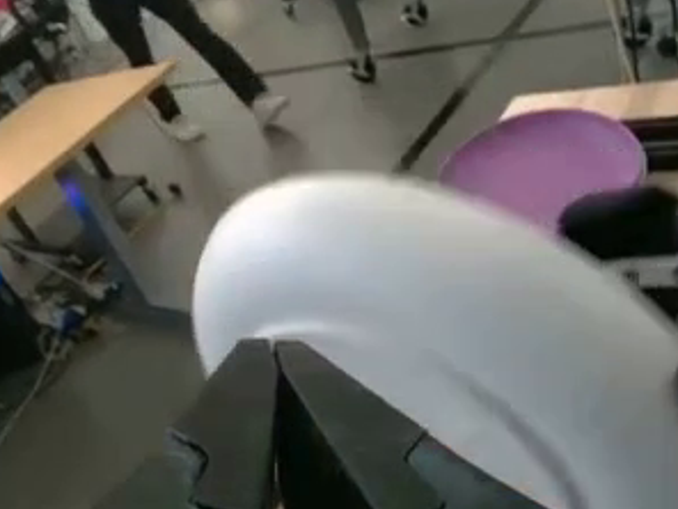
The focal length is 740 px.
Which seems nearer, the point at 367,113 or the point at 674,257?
the point at 674,257

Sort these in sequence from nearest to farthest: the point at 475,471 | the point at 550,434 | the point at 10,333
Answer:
the point at 475,471, the point at 550,434, the point at 10,333

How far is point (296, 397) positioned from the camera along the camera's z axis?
0.282 ft

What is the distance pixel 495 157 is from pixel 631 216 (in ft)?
1.854

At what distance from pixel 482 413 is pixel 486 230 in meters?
0.046

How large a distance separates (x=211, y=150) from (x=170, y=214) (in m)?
0.509

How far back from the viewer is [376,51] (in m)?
3.737

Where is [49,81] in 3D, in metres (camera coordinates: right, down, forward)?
(-1.191, -0.716, 2.899)

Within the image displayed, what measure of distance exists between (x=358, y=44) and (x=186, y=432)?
3.537 meters

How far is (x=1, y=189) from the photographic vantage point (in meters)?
1.823

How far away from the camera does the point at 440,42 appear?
3536mm

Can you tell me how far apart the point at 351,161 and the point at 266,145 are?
1.846 ft

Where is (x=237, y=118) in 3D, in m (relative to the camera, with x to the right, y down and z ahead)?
(-0.523, -0.694, 3.739)

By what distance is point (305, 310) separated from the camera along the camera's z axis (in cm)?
21.2

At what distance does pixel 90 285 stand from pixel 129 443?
0.845 meters

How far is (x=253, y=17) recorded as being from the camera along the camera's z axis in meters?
4.870

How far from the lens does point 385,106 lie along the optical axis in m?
3.244

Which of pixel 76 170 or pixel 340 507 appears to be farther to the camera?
pixel 76 170

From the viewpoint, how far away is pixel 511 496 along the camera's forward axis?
0.218 ft

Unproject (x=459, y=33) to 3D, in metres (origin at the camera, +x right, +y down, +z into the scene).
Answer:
(0.536, -1.017, 3.535)

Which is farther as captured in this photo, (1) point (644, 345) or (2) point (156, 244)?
(2) point (156, 244)

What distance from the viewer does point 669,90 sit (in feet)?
2.973

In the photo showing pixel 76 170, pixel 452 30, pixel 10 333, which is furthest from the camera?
pixel 452 30
